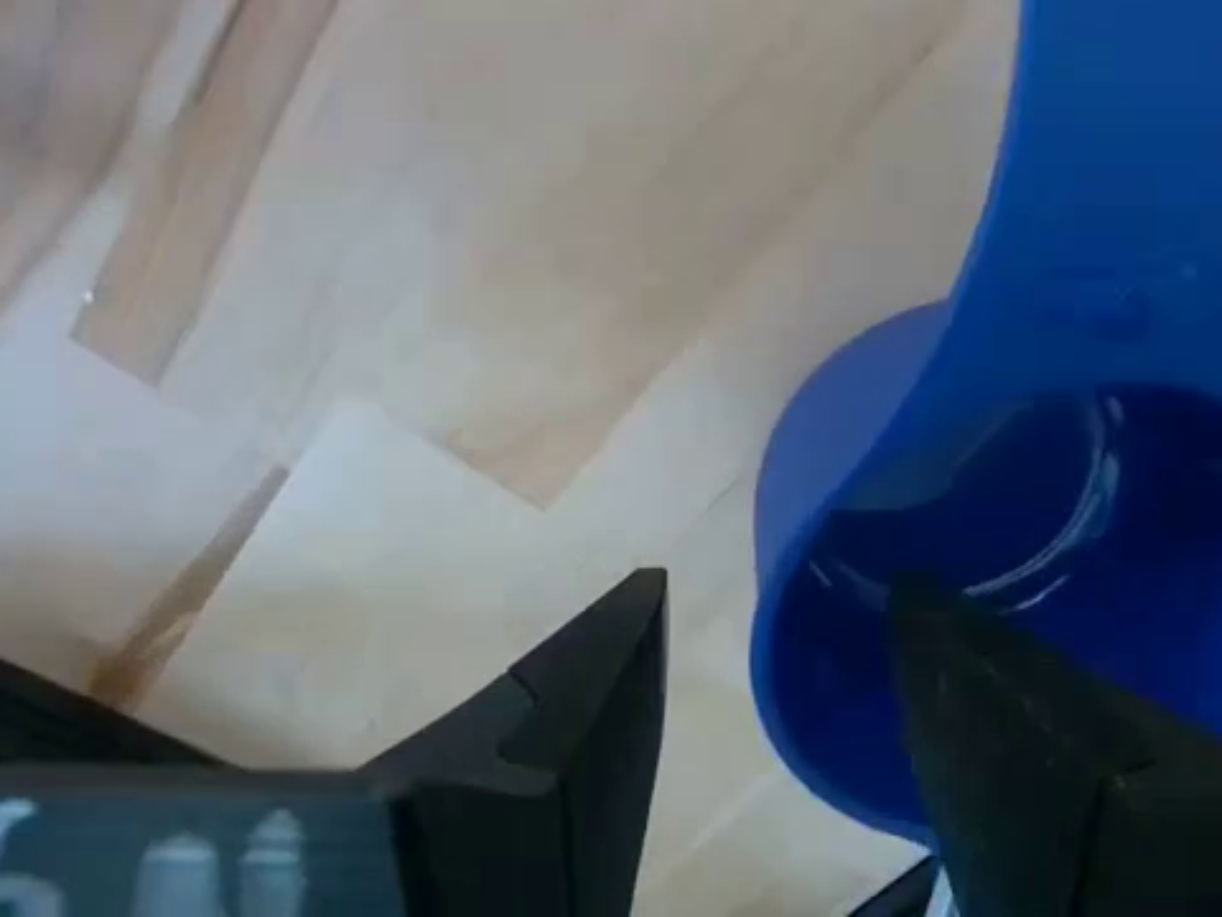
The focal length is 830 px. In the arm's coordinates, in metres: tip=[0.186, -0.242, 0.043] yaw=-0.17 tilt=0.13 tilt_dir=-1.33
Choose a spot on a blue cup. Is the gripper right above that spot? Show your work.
Blue cup: pixel (1052, 599)
Spot straight below the gripper: (772, 531)
Error right in the image ~ 0.059 m
Error up in the image ~ -0.029 m
Image right, in the arm's axes = (cos(yaw), sin(yaw)) = (cos(-0.17), sin(-0.17)) = (0.986, -0.169)
Image up, in the arm's axes = (-sin(yaw), cos(yaw)) = (0.169, 0.986)
Move = error right * image right + error up * image up = 0.059 * (0.986, -0.169) + (-0.029) * (0.169, 0.986) = (0.053, -0.039) m
Goal = tip + move = (0.186, -0.242) + (0.053, -0.039) = (0.239, -0.281) m
Length of the move = sqrt(0.053**2 + (-0.039)**2) = 0.066 m
Lined up (within 0.02 m)? 0.066 >= 0.02, so no
